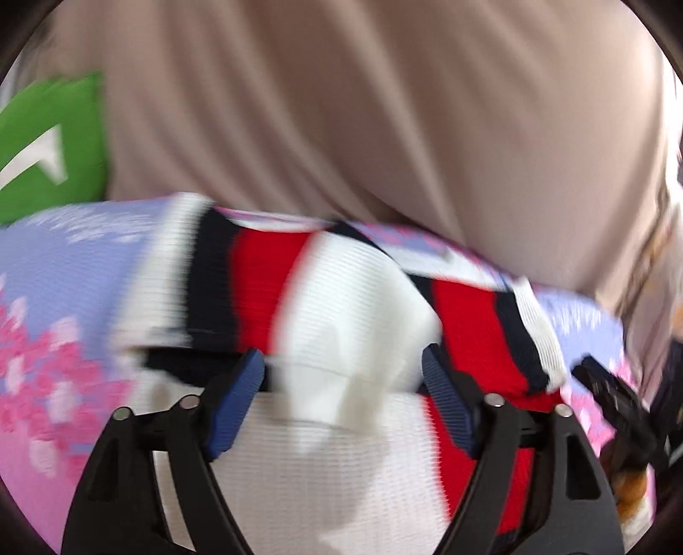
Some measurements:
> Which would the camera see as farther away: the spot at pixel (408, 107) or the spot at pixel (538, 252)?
spot at pixel (538, 252)
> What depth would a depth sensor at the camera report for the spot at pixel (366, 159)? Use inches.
10.8
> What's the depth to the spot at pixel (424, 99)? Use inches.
8.7
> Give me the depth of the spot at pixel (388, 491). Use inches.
5.2
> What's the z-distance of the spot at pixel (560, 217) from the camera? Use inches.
10.9
